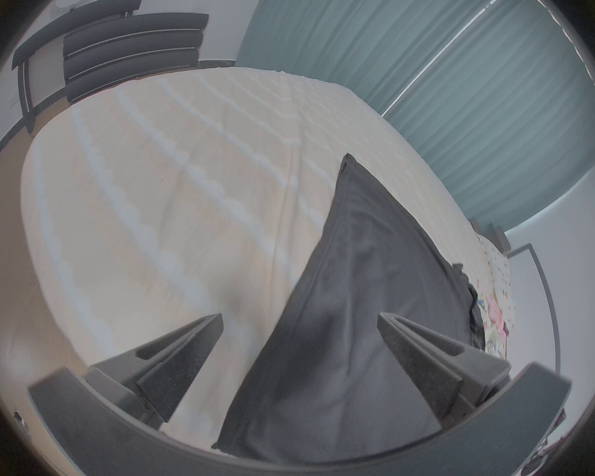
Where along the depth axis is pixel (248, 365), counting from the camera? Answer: around 0.104 m
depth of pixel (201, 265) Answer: around 0.119 m
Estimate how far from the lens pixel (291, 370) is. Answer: around 0.107 m
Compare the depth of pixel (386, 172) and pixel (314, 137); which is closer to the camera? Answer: pixel (314, 137)
